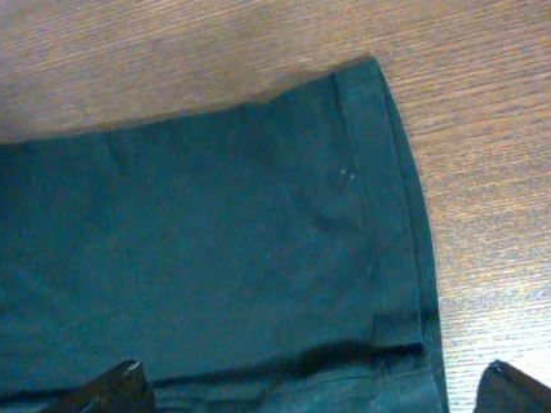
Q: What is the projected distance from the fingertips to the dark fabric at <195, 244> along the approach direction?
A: 147 mm
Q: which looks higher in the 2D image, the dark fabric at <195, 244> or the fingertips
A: The dark fabric at <195, 244>
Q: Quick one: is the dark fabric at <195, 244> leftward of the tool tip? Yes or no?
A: Yes
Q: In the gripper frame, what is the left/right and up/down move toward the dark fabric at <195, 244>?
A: 70 mm left, then 38 mm down
